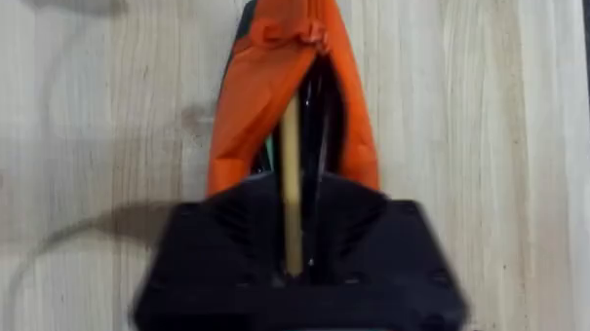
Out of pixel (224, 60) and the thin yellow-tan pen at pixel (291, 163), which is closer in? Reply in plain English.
Looking at pixel (224, 60) and the thin yellow-tan pen at pixel (291, 163), what sits nearer the lens is the thin yellow-tan pen at pixel (291, 163).
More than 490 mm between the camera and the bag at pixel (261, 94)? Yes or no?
no
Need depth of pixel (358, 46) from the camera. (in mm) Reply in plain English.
The depth of pixel (358, 46) is 299 mm.
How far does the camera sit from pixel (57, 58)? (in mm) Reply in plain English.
The range from the camera to pixel (57, 58) is 236 mm.
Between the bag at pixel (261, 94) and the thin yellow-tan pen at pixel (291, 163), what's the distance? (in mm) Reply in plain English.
The thin yellow-tan pen at pixel (291, 163) lies at a distance from the bag at pixel (261, 94) of about 42 mm.
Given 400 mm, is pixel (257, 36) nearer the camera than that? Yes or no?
yes
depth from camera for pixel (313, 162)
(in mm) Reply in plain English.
The depth at pixel (313, 162) is 204 mm.
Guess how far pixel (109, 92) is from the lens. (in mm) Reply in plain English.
From the lens, pixel (109, 92) is about 245 mm away.
